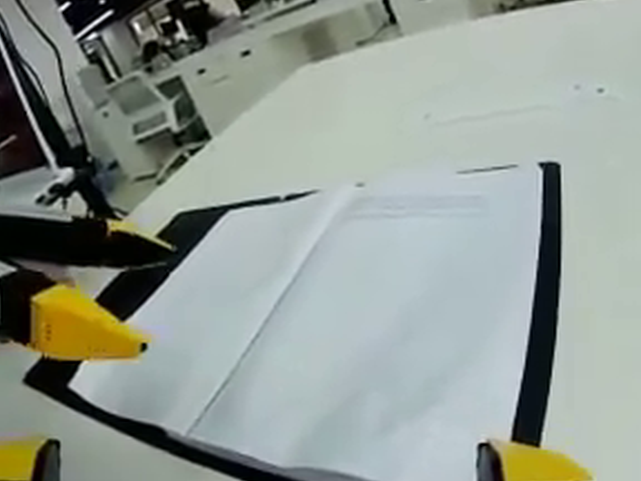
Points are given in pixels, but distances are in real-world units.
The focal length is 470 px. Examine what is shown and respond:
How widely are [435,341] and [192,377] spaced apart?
0.571ft

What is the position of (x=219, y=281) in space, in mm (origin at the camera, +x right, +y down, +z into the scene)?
(-94, 38, 430)

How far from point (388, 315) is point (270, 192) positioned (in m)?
0.312

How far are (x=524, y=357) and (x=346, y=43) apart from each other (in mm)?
3732

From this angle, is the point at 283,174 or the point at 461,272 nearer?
the point at 461,272

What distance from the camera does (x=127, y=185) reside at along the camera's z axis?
3637 mm

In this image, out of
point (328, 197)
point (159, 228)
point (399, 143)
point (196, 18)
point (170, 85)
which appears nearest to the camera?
point (328, 197)

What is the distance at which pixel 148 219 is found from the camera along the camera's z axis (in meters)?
0.687

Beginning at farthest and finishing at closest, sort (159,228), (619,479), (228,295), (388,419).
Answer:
(159,228)
(228,295)
(388,419)
(619,479)

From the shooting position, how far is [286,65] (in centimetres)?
271.4

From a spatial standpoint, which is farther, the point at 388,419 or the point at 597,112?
the point at 597,112

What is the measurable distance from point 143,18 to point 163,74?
2.407m

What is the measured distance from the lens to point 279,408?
0.267 m

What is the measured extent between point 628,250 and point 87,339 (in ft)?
1.044

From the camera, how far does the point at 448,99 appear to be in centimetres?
60.9

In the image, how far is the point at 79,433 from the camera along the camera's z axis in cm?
32.3

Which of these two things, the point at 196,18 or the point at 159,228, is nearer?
the point at 159,228

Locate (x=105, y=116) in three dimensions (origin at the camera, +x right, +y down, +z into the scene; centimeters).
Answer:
(-166.8, -99.0, 334.1)

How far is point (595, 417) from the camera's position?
0.628 feet

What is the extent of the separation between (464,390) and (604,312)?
10.1 cm

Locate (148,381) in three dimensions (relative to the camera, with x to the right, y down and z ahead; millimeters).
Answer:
(-133, 112, 340)

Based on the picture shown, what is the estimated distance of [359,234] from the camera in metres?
0.396

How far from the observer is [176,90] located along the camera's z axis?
318.9 cm
